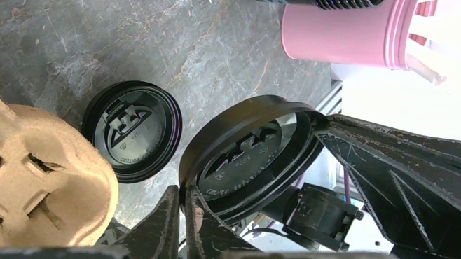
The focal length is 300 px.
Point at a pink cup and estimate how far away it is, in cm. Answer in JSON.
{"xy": [356, 36], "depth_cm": 36.5}
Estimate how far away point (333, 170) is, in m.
0.72
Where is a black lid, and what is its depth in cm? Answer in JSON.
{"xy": [132, 123], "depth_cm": 27.2}
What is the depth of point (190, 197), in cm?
12.2
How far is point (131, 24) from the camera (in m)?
0.27
